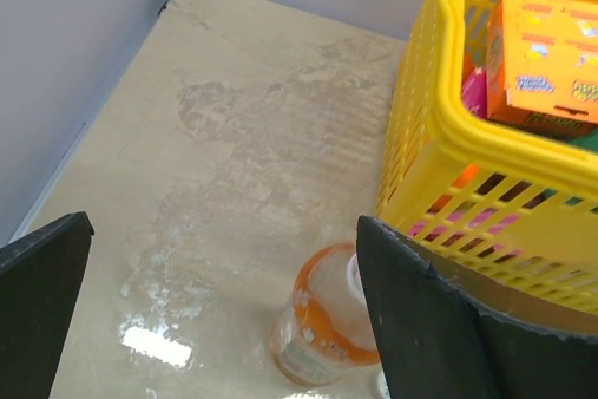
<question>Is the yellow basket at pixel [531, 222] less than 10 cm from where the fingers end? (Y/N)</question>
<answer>N</answer>
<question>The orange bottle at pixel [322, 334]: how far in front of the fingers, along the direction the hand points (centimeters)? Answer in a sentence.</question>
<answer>Ignoring sideways offset, the orange bottle at pixel [322, 334] is ahead of the fingertips along the gripper's pointing direction by 0.8 cm.</answer>
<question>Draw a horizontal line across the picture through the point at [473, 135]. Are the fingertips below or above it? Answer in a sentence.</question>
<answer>The fingertips appear below the point at [473, 135] in the picture.</answer>
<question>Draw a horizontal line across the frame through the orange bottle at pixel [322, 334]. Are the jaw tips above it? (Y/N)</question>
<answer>Y.</answer>
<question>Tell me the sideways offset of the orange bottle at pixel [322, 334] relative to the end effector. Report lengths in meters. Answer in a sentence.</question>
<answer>The lateral offset of the orange bottle at pixel [322, 334] from the gripper fingertips is 0.048 m to the right.</answer>
